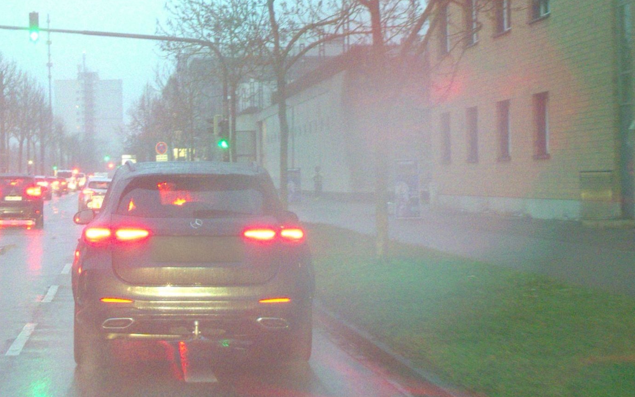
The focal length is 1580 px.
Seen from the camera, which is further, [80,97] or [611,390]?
[80,97]

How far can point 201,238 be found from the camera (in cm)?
1140

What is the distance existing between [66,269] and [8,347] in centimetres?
70

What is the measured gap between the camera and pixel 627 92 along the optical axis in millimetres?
32499

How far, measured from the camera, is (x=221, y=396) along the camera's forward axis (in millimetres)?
11265

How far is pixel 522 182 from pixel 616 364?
3048cm

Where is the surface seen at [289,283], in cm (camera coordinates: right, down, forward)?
(-20, 61, 1141)

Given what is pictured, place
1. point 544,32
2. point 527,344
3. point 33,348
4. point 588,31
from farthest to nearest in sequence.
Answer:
point 544,32 > point 588,31 > point 527,344 > point 33,348

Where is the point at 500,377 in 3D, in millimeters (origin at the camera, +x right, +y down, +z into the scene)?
(1268, 1231, 11040)

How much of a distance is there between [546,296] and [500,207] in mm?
27231

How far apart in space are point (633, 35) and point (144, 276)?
22.8 metres

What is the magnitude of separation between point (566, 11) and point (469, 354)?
25.7 metres

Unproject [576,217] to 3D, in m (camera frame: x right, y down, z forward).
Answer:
(5.93, 0.44, 36.60)

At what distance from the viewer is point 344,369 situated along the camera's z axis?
37.6 ft

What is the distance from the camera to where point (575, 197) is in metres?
36.6

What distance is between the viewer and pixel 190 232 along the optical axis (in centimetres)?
1136

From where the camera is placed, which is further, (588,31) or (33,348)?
(588,31)

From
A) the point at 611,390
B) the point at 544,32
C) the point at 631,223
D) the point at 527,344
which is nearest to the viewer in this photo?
the point at 611,390

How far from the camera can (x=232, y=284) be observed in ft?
37.4

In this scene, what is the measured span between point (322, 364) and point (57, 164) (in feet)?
7.78

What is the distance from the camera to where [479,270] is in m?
21.8

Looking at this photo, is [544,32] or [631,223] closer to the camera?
[631,223]

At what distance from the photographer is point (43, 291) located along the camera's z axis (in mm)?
11257
